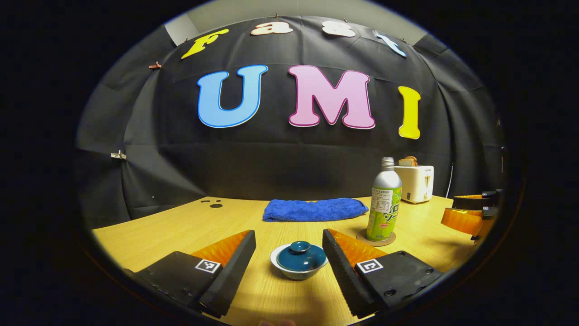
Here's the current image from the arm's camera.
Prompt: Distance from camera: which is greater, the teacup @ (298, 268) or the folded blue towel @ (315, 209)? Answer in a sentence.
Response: The folded blue towel is further away.

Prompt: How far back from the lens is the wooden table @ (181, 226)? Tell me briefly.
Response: About 28.6 cm from the camera.

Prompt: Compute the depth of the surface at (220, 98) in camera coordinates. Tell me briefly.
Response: Looks like 51.7 cm.

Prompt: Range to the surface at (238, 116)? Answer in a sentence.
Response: I'd say 52.3 cm.

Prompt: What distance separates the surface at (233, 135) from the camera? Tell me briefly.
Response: Roughly 54.6 cm from the viewpoint.

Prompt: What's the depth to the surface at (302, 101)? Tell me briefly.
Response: About 50.6 cm from the camera.

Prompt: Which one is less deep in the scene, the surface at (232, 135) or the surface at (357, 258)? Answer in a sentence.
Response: It's the surface at (357, 258).

